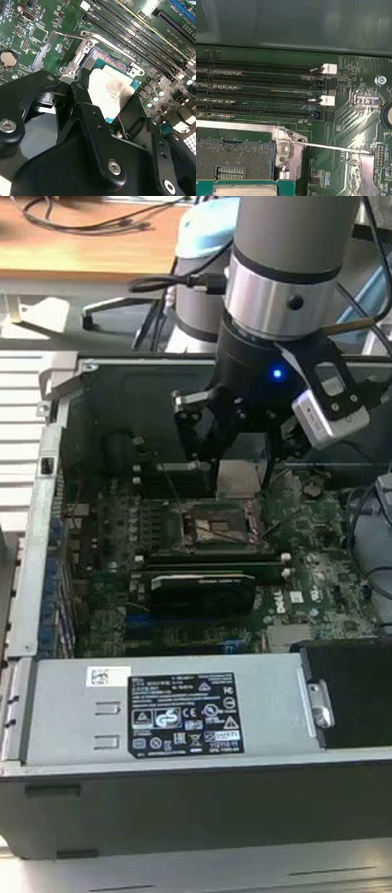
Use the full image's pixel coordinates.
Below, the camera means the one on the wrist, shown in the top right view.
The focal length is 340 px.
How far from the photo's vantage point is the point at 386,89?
25.2 centimetres

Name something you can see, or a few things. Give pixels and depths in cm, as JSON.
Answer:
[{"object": "open socket", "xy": [230, 159], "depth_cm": 22.8}, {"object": "motherboard", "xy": [361, 147], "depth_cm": 24.8}]

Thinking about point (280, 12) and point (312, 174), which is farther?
point (312, 174)

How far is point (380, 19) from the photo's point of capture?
170mm

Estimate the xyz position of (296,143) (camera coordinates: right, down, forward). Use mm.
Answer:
(1, 31, 231)

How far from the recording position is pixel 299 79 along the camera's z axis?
0.785 ft

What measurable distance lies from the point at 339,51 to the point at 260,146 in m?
0.086

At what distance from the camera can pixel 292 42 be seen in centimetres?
22.9

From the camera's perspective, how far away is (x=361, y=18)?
170 millimetres

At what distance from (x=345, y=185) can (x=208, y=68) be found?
12.7 centimetres

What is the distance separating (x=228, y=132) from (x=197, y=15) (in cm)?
9.1

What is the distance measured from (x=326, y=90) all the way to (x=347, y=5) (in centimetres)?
8.6

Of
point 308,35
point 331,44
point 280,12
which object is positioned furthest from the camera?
point 331,44

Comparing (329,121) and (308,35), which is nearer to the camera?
(308,35)

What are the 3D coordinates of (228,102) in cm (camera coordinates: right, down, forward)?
(-4.6, 0.3, 23.2)

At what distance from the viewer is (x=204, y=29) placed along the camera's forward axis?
7.76 inches

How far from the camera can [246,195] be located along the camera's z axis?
5.77 inches

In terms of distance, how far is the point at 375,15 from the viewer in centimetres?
16.4
